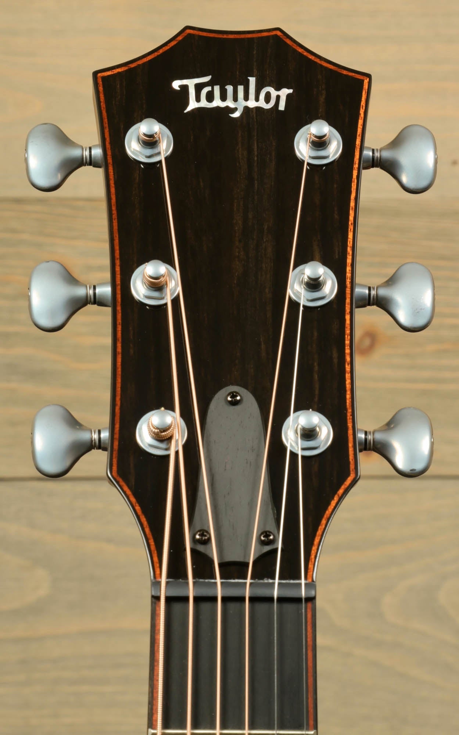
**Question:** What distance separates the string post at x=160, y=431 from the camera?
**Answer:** The range from the camera to the string post at x=160, y=431 is 44.0 centimeters.

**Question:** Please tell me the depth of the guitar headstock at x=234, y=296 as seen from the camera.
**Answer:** The camera sees the guitar headstock at x=234, y=296 at a depth of 45.8 centimeters.

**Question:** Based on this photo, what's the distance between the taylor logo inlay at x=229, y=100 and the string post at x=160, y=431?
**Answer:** The distance of the taylor logo inlay at x=229, y=100 from the string post at x=160, y=431 is about 10.2 centimeters.

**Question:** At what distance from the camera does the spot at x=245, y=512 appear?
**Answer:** The photo places the spot at x=245, y=512 at a depth of 44.1 centimeters.

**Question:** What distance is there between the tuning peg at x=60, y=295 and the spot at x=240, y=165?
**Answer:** The straight-line distance between the tuning peg at x=60, y=295 and the spot at x=240, y=165 is 6.4 centimeters.

